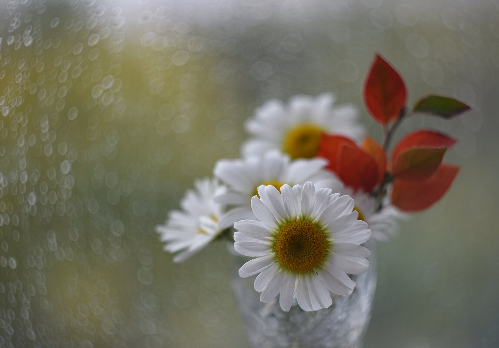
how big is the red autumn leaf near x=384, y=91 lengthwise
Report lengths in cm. 3.1 cm
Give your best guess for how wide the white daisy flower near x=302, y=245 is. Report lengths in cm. 5.2 cm
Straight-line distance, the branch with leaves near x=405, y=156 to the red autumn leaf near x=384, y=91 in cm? 3.5 cm
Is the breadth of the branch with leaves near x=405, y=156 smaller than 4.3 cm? no
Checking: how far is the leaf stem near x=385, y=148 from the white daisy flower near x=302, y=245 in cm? 7.6 cm
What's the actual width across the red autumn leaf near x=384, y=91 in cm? 1.9 cm
